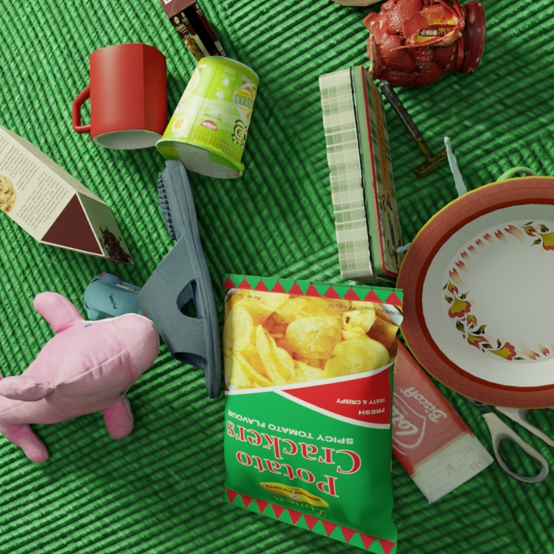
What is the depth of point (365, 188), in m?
0.689
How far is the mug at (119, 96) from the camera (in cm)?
81.9
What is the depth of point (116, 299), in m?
0.809
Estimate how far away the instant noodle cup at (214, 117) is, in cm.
78.1
